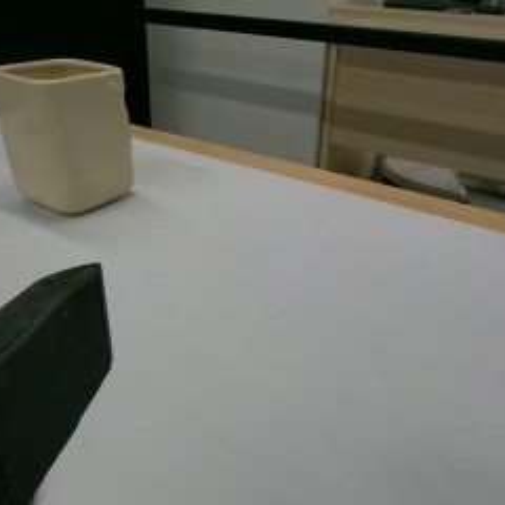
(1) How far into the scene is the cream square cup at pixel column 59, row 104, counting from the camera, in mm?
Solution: 325 mm
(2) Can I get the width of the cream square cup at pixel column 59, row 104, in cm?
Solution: 9.7 cm
